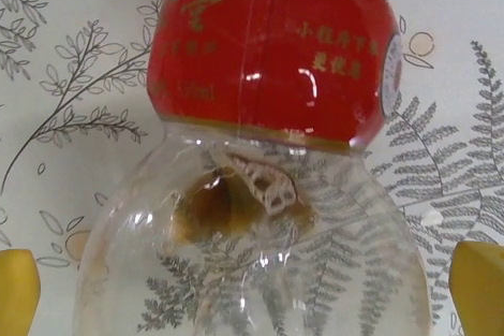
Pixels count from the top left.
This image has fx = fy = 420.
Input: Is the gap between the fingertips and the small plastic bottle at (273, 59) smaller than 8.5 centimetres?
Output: Yes.
